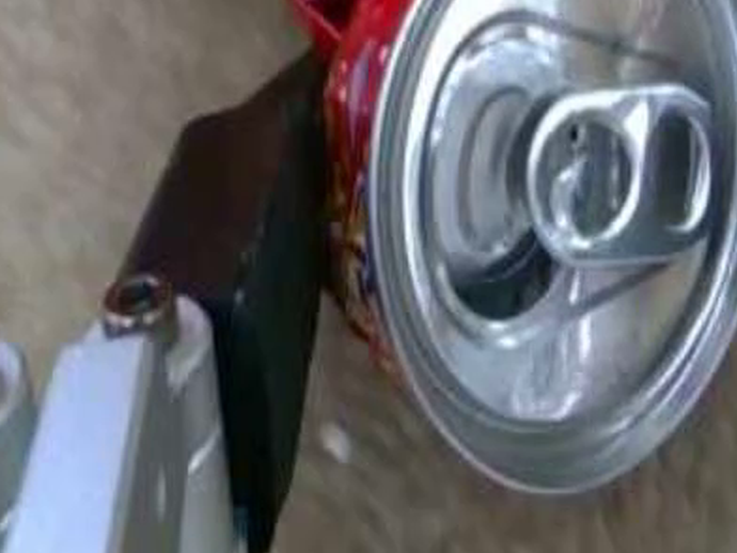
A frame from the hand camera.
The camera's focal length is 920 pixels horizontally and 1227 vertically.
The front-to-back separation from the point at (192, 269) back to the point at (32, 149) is three centimetres.
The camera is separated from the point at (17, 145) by twelve centimetres.
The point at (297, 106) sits eleven centimetres from the camera.
